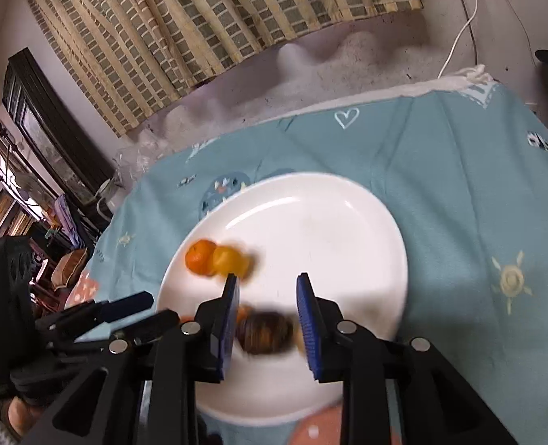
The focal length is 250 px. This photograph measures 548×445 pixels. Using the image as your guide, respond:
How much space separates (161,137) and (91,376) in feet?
4.308

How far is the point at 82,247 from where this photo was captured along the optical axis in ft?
5.043

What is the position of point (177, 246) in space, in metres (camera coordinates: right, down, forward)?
(-0.143, 0.036, 0.348)

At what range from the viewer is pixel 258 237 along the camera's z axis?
0.915 ft

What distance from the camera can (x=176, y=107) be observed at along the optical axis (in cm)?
98.6

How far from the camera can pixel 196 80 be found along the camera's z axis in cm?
71.6

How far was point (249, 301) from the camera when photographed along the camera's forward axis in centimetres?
23.4

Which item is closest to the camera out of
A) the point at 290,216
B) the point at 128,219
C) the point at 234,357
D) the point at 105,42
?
the point at 234,357

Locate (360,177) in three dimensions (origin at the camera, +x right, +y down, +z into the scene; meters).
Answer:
(0.095, -0.049, 0.257)

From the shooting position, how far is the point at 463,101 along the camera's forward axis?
24.0 cm

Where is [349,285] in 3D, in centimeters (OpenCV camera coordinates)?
(6.3, 5.3, 19.6)

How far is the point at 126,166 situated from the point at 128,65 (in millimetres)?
486

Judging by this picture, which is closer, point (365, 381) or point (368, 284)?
point (365, 381)

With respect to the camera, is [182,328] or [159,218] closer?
[182,328]

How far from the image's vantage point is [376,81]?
0.737 m

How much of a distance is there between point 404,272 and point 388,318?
3.4 centimetres

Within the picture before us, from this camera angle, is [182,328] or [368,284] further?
[368,284]

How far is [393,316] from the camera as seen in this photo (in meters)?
0.139

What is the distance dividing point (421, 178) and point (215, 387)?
279mm

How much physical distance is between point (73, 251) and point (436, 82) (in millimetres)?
2306

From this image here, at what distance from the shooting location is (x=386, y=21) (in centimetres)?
54.2

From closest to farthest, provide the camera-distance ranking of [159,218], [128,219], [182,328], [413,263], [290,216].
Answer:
[182,328], [413,263], [290,216], [159,218], [128,219]

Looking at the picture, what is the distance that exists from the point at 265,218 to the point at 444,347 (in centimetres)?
22.6
